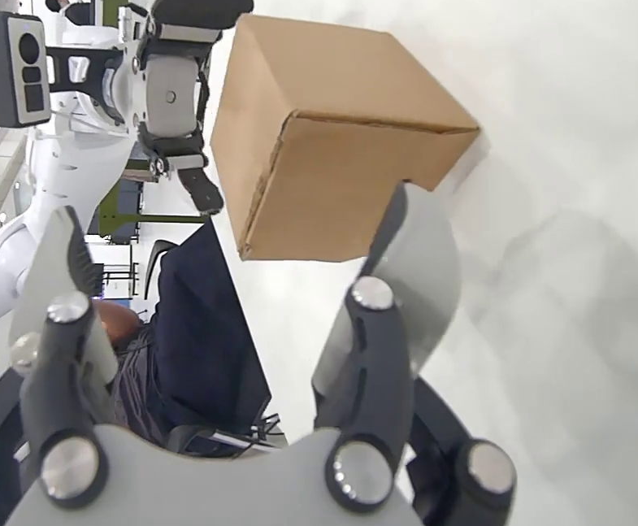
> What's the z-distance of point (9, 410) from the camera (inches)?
2.7 inches
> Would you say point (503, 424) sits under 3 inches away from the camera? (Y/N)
N
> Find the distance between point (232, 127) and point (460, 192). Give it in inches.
4.1 inches
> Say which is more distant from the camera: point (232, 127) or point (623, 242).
point (232, 127)
